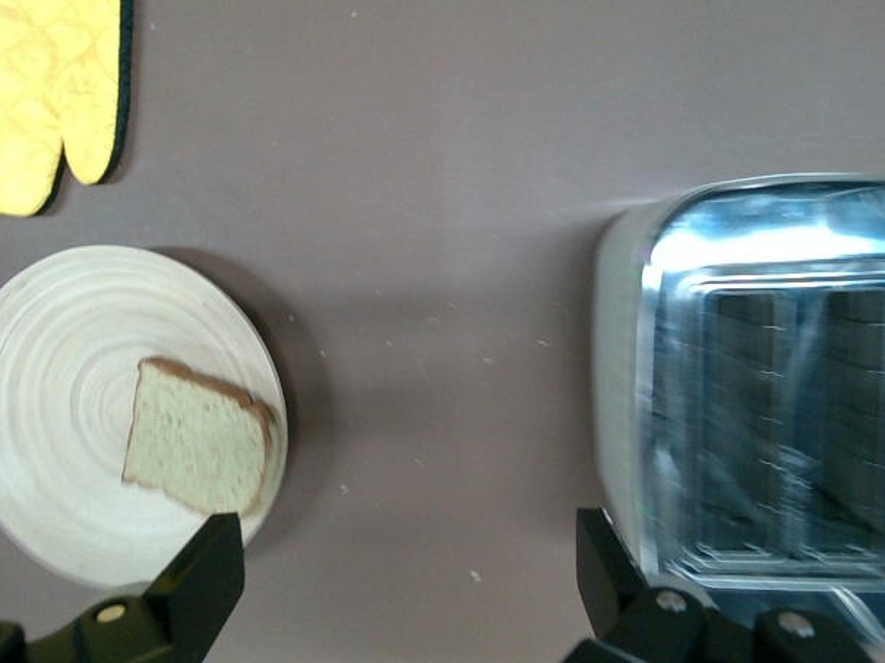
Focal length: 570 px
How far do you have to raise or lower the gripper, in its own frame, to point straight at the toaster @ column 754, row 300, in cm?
Up by 5 centimeters
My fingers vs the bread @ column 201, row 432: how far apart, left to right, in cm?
Left by 20 centimeters
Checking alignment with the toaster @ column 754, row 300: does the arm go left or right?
Right
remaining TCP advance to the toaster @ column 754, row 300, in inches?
5 inches
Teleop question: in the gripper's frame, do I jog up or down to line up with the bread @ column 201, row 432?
Down
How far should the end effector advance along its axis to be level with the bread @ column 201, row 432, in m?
0.32 meters
